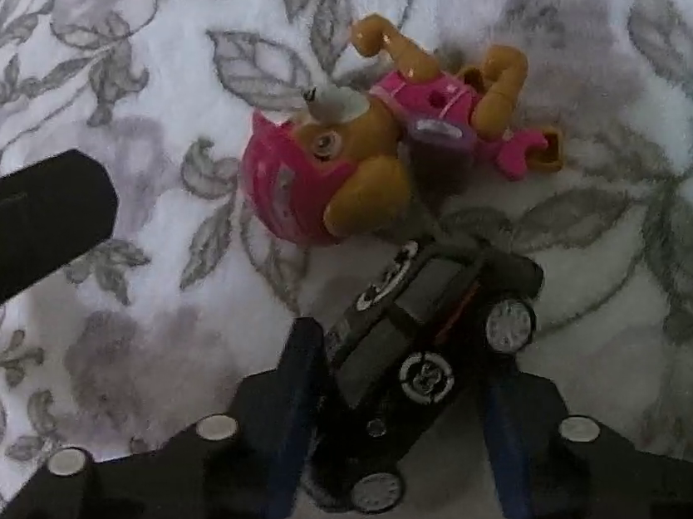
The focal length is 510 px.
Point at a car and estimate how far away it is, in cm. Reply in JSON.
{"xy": [449, 304], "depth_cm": 9.5}
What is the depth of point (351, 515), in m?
0.113
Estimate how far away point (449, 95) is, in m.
0.127
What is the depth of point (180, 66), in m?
0.173
